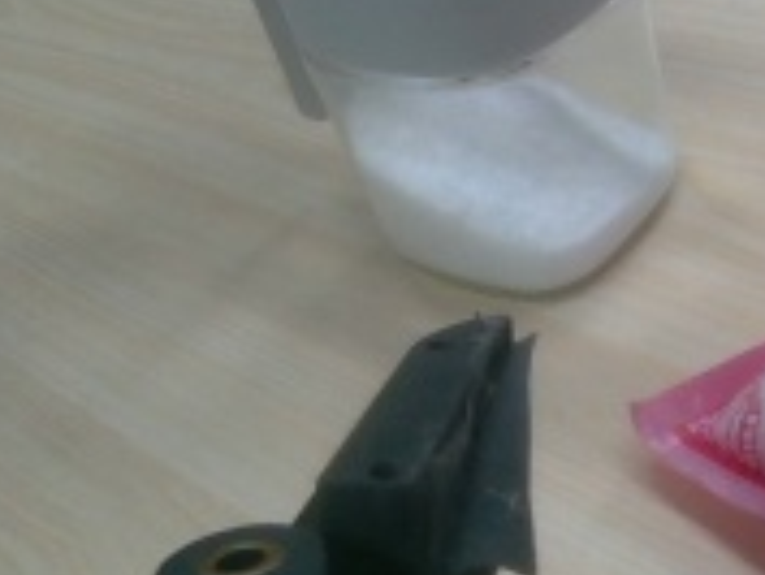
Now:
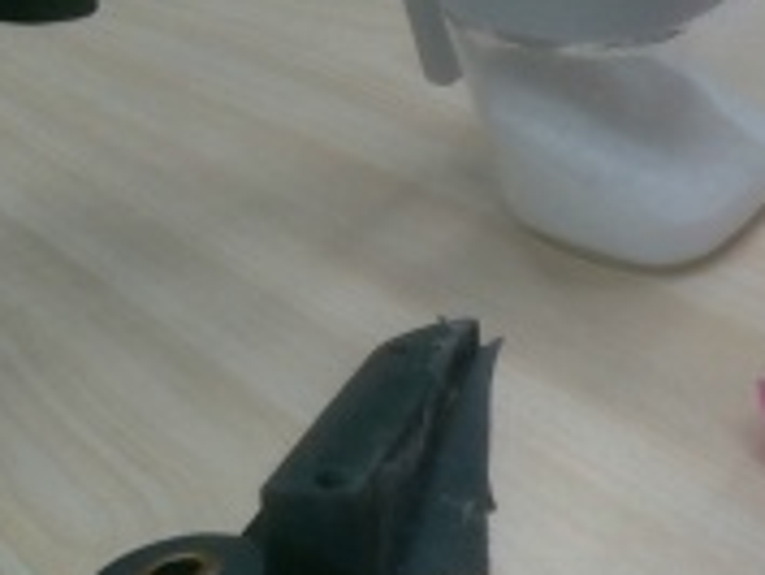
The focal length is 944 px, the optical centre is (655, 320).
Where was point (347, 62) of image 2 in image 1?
[229, 98]
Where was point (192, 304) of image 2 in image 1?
[68, 358]
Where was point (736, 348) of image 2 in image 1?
[616, 369]
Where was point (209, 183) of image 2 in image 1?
[86, 231]
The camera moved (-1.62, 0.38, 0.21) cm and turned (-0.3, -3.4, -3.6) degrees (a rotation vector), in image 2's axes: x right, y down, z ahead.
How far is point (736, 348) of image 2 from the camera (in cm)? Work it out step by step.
Same point in image 1: (616, 369)
Lens distortion: small
Corrected for the turn = (616, 369) rotated by (0.3, 3.4, 3.6) degrees = (669, 363)
Parallax in x = 669 - 736 = -67 px
Pixels from centre = 669 - 655 = 14 px
Depth = (focal length · move right - pixels from centre · move ahead) / parallax = (944 · (-1.62) - 14 · 0.21) / (-67) = (-1529.28 - 2.94) / (-67) = -1532.22 / (-67) = 22.9 cm
